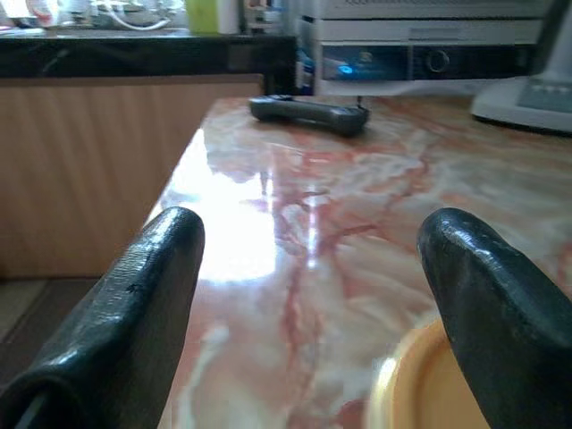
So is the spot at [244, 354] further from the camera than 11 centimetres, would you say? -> Yes
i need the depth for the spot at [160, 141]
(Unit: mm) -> I'd estimate 1075 millimetres.
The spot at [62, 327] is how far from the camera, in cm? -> 5.8 centimetres.
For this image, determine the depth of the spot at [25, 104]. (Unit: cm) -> Its depth is about 100.9 centimetres.
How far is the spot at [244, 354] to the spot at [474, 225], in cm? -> approx 16.7 centimetres
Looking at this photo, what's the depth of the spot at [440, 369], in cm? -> Around 14.9 centimetres.
